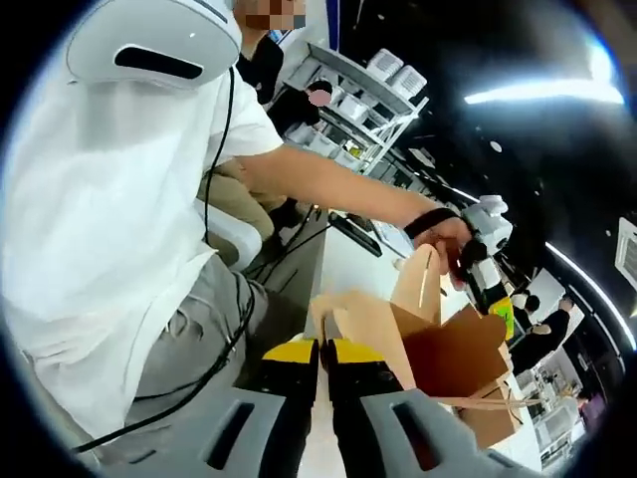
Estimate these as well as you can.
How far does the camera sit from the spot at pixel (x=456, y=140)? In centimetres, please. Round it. 313 centimetres
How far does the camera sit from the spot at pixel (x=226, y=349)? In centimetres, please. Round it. 21 centimetres
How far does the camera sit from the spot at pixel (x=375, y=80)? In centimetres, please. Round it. 166 centimetres
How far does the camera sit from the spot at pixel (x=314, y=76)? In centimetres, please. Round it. 246 centimetres
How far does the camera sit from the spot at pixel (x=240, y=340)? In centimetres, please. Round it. 24 centimetres
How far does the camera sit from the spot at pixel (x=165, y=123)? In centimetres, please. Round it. 14 centimetres
